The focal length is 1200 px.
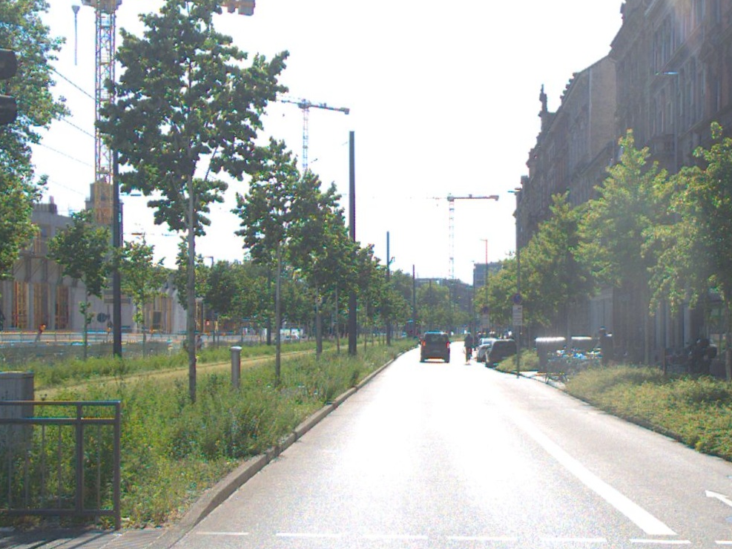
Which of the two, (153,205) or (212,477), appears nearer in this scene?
(212,477)

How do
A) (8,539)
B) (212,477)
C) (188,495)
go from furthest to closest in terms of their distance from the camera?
(212,477) → (188,495) → (8,539)

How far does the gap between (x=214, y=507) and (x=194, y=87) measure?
806 centimetres

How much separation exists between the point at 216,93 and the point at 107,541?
8.68 metres

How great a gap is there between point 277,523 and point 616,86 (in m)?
63.7

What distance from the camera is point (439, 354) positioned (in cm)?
7408

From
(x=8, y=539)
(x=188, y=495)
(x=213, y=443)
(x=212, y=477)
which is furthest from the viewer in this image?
(x=213, y=443)

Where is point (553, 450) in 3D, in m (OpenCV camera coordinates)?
(2.71, 2.42, 17.06)

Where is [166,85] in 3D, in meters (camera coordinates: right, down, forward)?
(-2.60, -2.35, 16.09)

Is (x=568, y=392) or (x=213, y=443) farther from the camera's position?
(x=568, y=392)

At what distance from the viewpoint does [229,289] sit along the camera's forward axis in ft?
252

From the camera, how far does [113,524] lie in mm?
9637

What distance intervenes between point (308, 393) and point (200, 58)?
34.7ft

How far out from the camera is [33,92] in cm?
6520

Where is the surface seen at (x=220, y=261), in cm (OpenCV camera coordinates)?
(-926, -75, 7744)

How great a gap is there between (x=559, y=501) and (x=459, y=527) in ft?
6.96

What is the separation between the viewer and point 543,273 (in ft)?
186

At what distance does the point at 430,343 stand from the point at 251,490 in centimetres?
6251

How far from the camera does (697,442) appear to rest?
18.2 m

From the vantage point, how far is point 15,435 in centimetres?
1168

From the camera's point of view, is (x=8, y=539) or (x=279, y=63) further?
(x=279, y=63)

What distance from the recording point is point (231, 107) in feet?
56.8

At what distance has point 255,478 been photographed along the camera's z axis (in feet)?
43.0
